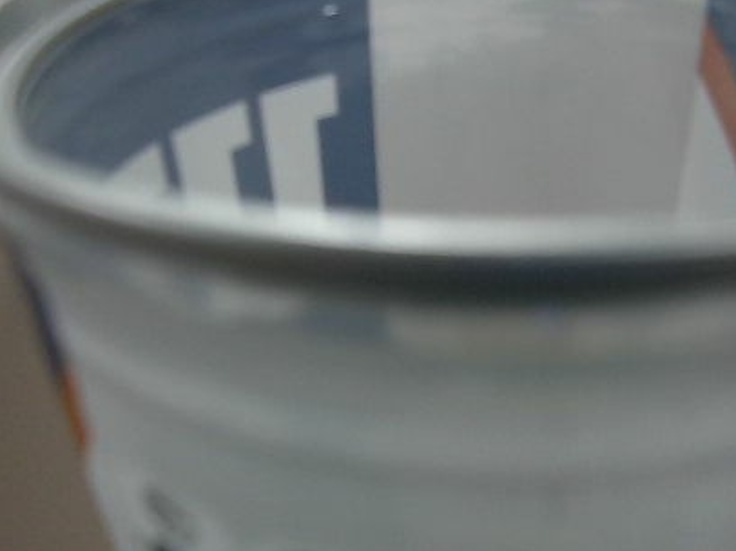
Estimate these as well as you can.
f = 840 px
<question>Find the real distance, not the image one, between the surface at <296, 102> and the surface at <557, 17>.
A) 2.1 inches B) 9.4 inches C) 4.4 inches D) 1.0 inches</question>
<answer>A</answer>
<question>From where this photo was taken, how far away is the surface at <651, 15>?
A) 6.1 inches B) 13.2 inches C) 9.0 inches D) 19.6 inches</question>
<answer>A</answer>
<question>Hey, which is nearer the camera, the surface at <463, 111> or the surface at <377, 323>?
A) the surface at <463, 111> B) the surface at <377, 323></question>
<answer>B</answer>
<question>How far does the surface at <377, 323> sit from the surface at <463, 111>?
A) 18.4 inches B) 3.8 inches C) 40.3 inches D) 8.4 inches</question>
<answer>B</answer>
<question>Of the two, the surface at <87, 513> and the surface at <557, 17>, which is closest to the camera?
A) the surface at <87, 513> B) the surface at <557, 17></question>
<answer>B</answer>
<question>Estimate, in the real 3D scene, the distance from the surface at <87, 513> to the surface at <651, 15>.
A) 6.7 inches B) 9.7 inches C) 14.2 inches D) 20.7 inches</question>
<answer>B</answer>
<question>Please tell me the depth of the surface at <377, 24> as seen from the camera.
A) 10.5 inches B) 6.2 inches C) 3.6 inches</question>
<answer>B</answer>
